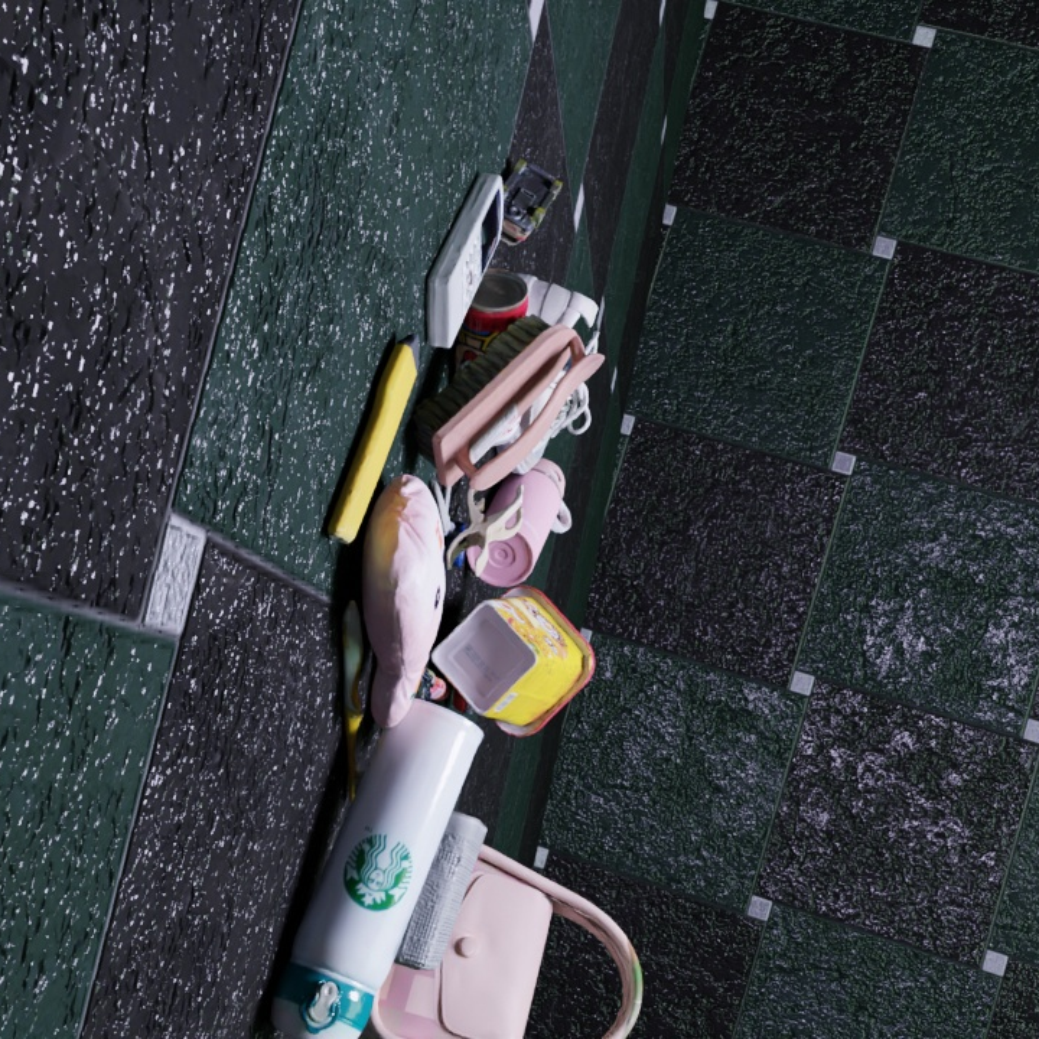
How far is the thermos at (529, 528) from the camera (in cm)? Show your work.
Edge pixels: (563, 472), (476, 576)
True size across the line of sight ≈ 13.5 cm
Size in the image = √((563 - 476)² + (576 - 472)²) = 136 px
Focal length ≈ 1320 px
Depth = focal length × true size / size in the image = 1320 × 13.5 / 136 = 131.0 cm
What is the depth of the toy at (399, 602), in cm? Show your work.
Edge pixels: (402, 474), (402, 720)
True size across the line of sight ≈ 15.9 cm
Size in the image = 720 - 474 = 246 px
Depth = focal length × true size / size in the image = 1320 × 15.9 / 246 = 85.3 cm
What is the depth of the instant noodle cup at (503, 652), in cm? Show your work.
Edge pixels: (470, 613), (564, 708)
True size across the line of sight ≈ 12.1 cm
Size in the image = √((564 - 470)² + (708 - 613)²) = 134 px
Depth = focal length × true size / size in the image = 1320 × 12.1 / 134 = 119.2 cm
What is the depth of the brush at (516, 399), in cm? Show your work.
Edge pixels: (443, 486), (600, 352)
True size across the line of sight ≈ 14.6 cm
Size in the image = √((600 - 443)² + (486 - 352)²) = 206 px
Depth = focal length × true size / size in the image = 1320 × 14.6 / 206 = 93.6 cm
